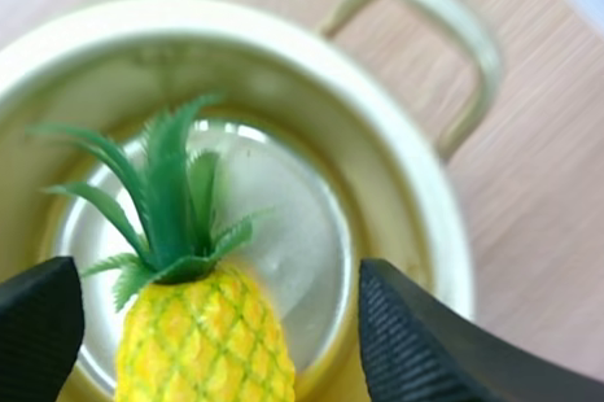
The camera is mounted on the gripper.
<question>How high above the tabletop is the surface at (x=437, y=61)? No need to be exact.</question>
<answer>~0 inches</answer>
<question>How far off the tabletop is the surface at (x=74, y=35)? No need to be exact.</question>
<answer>~3 inches</answer>
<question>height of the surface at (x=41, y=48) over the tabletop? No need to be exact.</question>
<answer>~3 inches</answer>
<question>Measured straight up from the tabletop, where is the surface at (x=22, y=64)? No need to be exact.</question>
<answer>~3 inches</answer>
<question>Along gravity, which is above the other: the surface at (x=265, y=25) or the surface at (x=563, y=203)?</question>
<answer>The surface at (x=265, y=25)</answer>
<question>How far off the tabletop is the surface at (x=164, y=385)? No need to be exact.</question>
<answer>~3 inches</answer>
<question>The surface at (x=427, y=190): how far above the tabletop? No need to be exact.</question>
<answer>~3 inches</answer>
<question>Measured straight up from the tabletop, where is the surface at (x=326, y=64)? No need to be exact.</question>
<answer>~3 inches</answer>
